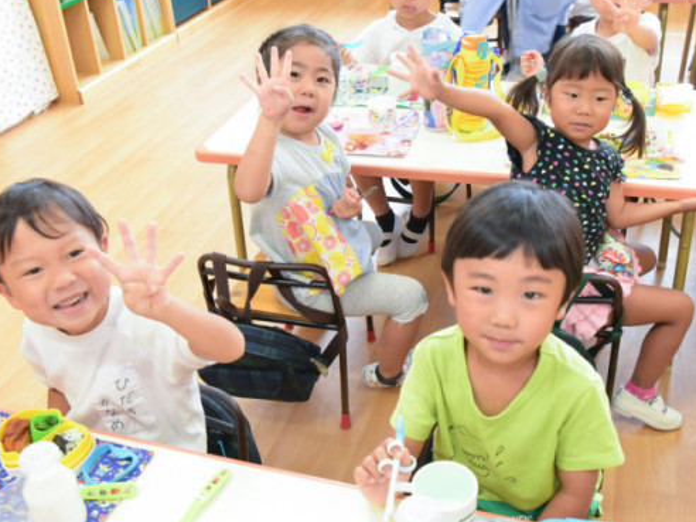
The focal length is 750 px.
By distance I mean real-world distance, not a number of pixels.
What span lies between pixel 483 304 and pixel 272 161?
925 mm

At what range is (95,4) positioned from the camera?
507 centimetres

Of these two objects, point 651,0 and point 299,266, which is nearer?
point 299,266

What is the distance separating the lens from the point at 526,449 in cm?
130

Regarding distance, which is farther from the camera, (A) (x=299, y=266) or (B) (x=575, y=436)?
(A) (x=299, y=266)

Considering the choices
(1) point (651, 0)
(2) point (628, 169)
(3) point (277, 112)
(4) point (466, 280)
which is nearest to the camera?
(4) point (466, 280)

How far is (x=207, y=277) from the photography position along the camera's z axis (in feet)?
6.56

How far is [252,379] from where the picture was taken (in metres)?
2.05

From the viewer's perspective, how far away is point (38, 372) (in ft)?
5.20

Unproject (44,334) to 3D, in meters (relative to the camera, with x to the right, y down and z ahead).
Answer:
(-0.59, 0.14, 1.50)

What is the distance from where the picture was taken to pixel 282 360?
6.49 ft

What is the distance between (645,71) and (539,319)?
6.40 feet

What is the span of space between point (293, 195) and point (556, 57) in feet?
2.64

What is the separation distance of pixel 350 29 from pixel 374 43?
2.96 meters

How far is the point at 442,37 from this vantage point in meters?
2.90

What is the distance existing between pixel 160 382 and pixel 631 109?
1.71 meters

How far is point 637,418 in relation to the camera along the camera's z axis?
2.27m

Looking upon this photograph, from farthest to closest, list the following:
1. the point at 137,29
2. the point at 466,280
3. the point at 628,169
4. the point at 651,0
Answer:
the point at 137,29
the point at 651,0
the point at 628,169
the point at 466,280

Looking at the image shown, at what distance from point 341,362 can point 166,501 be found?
107 centimetres

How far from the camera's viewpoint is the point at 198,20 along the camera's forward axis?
236 inches

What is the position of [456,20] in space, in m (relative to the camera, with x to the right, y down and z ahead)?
(0.62, -1.38, 4.27)

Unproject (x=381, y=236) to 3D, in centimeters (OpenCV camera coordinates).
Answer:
(11, -8, 244)

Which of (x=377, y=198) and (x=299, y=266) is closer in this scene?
(x=299, y=266)
